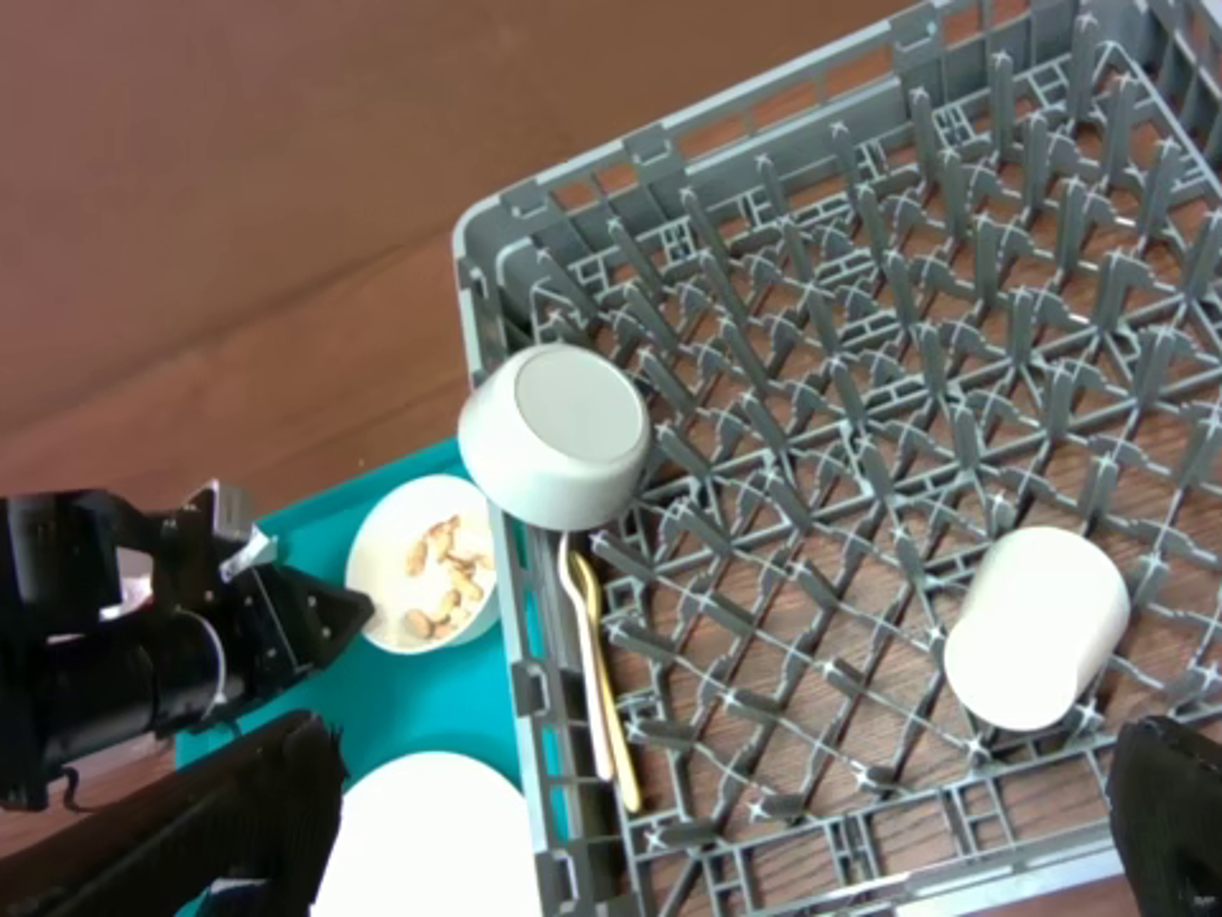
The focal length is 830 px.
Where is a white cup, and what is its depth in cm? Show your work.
Pixel: (1032, 638)
Edges: (968, 591), (1100, 667)
Span in pixels = √((1100 − 968)² + (667 − 591)²) = 152 px
Physical span ≈ 6.4 cm
Distance = focal length × physical span ÷ span in pixels = 830 × 6.4 ÷ 152 = 34.9 cm
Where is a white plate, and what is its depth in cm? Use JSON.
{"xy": [434, 841], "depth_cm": 51.6}
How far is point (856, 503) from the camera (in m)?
0.507
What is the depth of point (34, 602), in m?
0.368
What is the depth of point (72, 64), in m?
0.540
